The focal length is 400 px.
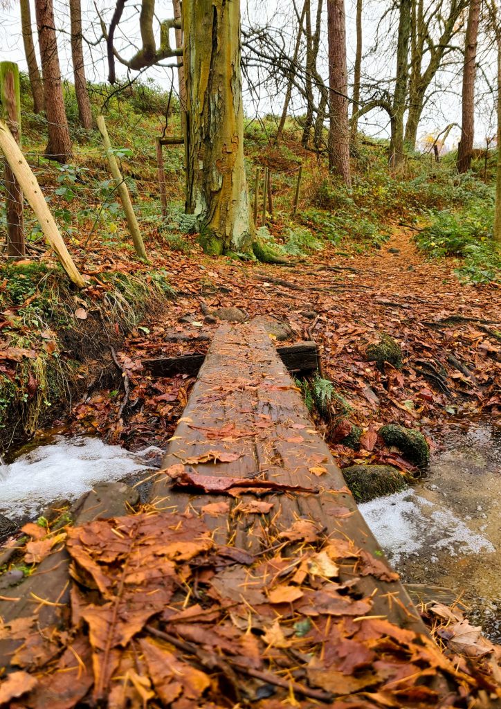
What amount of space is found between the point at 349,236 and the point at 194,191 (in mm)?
5337

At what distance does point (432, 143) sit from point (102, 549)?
2329 centimetres

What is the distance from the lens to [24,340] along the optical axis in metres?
3.65

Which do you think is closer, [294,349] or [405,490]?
[405,490]

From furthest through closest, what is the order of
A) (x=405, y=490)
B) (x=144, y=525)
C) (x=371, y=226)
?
(x=371, y=226) > (x=405, y=490) > (x=144, y=525)

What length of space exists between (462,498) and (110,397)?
323 cm

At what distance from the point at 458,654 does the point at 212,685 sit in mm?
1079

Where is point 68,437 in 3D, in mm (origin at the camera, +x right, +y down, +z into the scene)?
(-1600, 725, 3518)

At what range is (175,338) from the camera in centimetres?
444

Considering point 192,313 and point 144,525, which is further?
point 192,313

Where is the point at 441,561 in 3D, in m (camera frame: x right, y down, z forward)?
(1.23, 1.34, 2.59)

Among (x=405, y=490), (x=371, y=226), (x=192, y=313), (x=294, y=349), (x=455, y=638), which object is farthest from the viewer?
(x=371, y=226)

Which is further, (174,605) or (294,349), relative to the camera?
(294,349)

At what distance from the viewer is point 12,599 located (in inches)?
42.3

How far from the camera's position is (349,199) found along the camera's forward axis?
1230cm

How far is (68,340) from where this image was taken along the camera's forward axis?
4.05 m

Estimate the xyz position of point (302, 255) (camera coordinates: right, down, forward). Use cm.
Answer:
(113, -216, 877)

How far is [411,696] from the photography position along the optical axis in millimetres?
864

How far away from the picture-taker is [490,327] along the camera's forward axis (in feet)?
18.1

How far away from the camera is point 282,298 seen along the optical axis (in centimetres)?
605

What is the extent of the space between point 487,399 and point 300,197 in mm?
9112

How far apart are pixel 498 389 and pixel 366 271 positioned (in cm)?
451

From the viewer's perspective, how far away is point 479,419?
4336 mm
